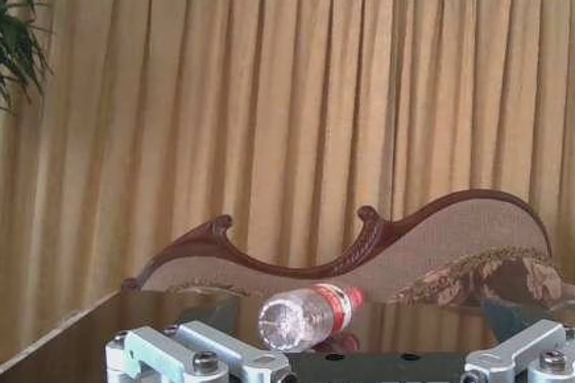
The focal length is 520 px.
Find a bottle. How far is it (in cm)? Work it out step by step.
Location: (298, 318)
Endpoints: (304, 288), (319, 343)
Apparent span = √((319 − 304)² + (343 − 288)²) = 57 px
Actual span ≈ 5.8 cm
Depth = focal length × actual span / apparent span = 520 × 5.8 / 57 = 52.9 cm
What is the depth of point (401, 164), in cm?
265.2
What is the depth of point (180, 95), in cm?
247.1
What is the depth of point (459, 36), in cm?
275.7
